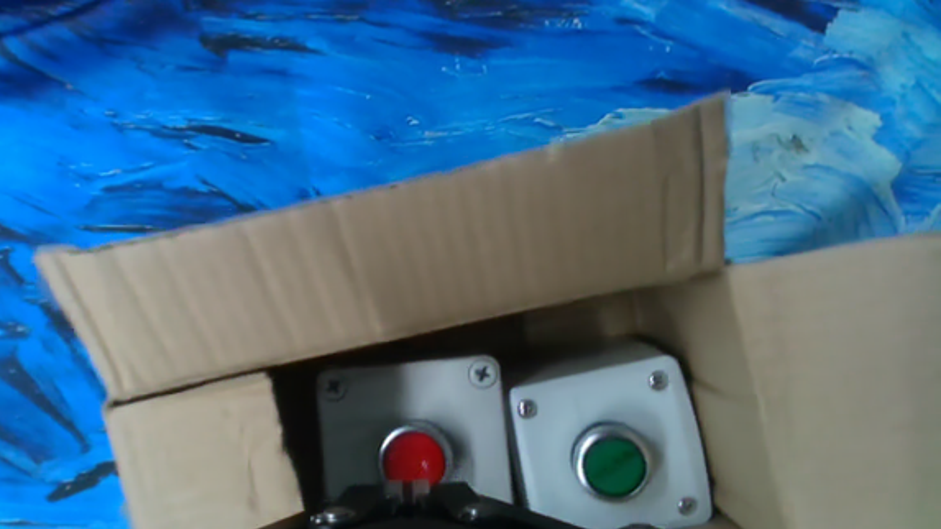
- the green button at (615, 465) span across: 2.4 centimeters
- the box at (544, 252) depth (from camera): 22.6 centimeters
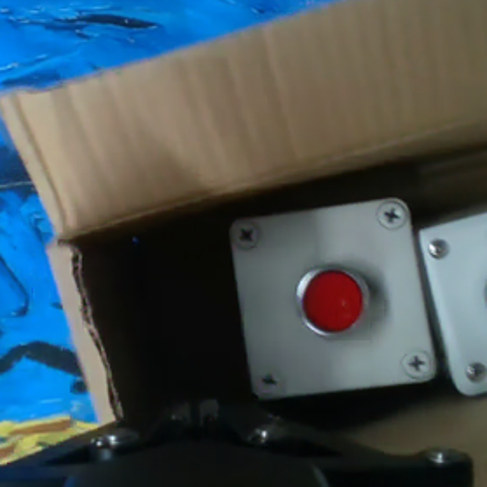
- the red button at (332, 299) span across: 2.4 centimeters
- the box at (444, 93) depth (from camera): 25.9 centimeters
